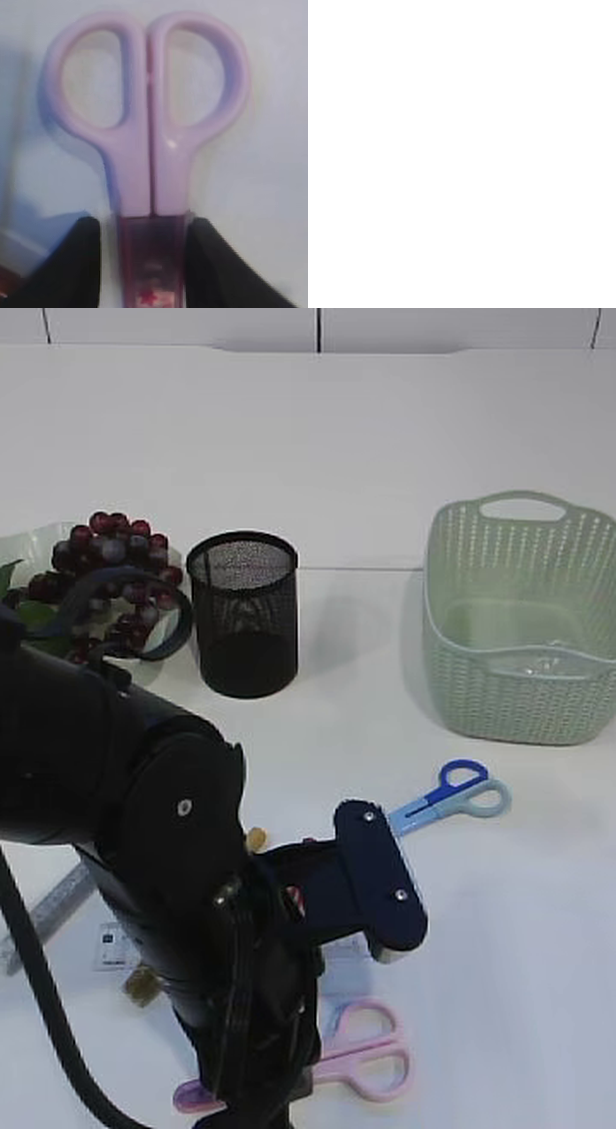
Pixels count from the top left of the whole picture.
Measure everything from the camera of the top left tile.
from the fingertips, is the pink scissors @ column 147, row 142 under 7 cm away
yes
